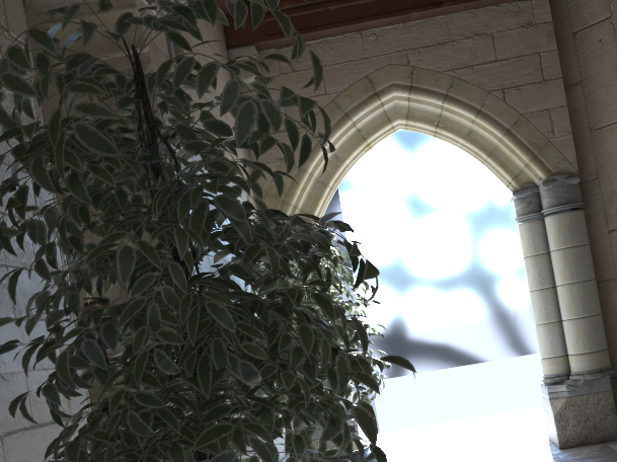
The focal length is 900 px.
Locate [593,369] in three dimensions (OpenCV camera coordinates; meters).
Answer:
(1.84, 0.89, 5.62)

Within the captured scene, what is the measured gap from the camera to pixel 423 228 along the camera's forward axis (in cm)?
778

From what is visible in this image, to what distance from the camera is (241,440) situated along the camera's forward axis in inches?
54.2

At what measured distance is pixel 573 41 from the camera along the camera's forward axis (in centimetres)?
606

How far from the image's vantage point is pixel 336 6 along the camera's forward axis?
6.02m

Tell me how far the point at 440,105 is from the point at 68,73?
15.0 feet

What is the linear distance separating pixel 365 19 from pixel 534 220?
171 centimetres

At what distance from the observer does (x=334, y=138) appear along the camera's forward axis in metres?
6.08

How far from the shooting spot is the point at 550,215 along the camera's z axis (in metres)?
5.81

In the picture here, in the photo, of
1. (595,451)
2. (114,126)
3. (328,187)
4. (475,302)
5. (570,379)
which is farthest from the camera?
(475,302)

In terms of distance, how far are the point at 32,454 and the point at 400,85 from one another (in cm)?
429

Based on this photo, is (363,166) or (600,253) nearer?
(600,253)

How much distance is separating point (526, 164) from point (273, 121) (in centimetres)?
468

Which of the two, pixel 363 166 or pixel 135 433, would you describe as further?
pixel 363 166

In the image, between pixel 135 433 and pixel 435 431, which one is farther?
pixel 435 431

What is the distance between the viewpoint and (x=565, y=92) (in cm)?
613

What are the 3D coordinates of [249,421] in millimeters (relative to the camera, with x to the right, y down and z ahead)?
(-96, 309, 1445)

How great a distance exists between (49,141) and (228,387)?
506 mm

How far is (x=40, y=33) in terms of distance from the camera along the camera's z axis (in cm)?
150

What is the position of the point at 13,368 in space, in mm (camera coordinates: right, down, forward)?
(-719, 338, 2243)

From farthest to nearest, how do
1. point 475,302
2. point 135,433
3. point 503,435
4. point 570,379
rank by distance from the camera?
point 475,302, point 503,435, point 570,379, point 135,433

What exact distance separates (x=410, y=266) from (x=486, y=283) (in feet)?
2.20

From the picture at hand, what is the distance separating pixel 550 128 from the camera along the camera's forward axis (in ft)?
19.2
